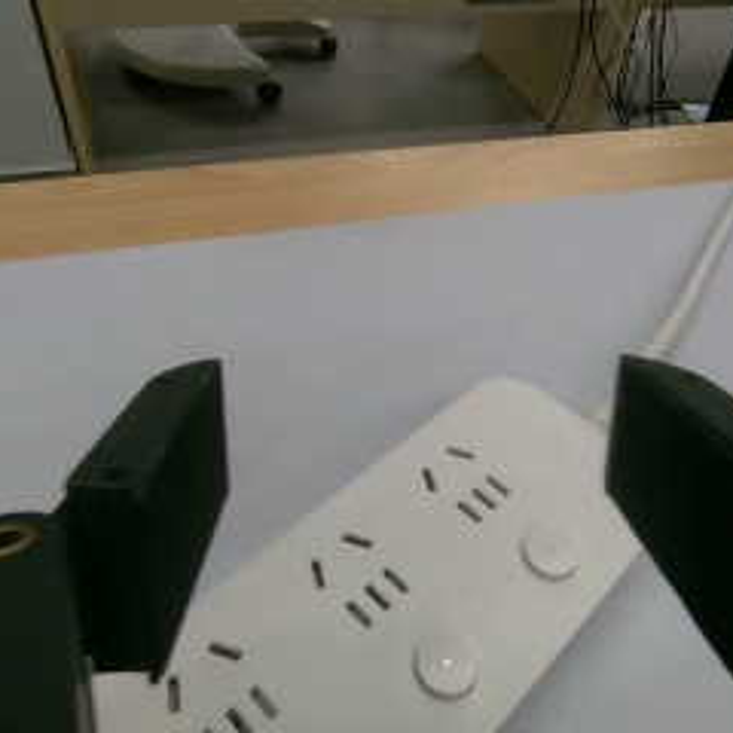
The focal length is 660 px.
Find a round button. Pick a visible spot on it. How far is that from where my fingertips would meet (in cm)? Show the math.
Where the fingertips would meet: pixel (408, 404), depth ≈ 11.2 cm
Round button: pixel (444, 655), depth ≈ 15.2 cm
Ahead = object depth - fingertip depth = 15.2 - 11.2 = 4.0 cm
Right of the fingertips ≈ 1.2 cm
Down from the fingertips ≈ 6.0 cm
Total distance = sqrt(ahead^2 + right^2 + down^2) = sqrt(4.0^2 + 1.2^2 + 6.0^2) = 7.3 cm
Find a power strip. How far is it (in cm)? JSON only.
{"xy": [389, 624], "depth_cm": 15.7}
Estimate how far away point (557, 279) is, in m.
0.298
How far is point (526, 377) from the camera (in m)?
0.256
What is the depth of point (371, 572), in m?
0.166
